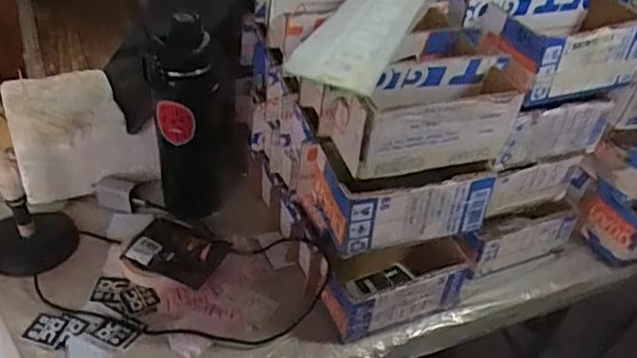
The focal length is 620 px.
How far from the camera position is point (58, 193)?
2.777ft

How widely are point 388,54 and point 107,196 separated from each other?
465 mm

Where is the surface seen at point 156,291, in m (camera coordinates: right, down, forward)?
(-0.193, 0.135, 0.739)

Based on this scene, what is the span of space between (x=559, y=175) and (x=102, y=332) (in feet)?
1.88

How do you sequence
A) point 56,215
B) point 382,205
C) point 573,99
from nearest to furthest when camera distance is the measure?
point 382,205 → point 573,99 → point 56,215

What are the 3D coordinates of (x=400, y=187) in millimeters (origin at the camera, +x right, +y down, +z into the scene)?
(74, 8, 558)

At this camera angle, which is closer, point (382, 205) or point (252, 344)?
point (382, 205)

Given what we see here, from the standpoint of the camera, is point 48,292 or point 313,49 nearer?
point 313,49

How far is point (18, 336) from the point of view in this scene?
26.87 inches

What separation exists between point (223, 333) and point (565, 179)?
45.8 centimetres

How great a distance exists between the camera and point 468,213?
60.2 centimetres

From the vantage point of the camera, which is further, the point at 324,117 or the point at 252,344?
the point at 252,344

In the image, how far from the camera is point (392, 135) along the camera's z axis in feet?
1.70

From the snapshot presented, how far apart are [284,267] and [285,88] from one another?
234 millimetres

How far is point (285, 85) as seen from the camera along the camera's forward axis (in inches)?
26.54

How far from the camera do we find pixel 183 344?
688 mm

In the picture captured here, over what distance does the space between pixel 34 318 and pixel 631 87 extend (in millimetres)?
740

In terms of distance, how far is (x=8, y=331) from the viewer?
26.87 inches

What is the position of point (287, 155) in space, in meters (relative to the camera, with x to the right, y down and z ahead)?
(-0.036, -0.028, 0.721)

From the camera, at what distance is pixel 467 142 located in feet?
1.84

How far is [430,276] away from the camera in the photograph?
689mm

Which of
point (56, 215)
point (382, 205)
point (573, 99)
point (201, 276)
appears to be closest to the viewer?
point (382, 205)

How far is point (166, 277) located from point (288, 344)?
171 mm
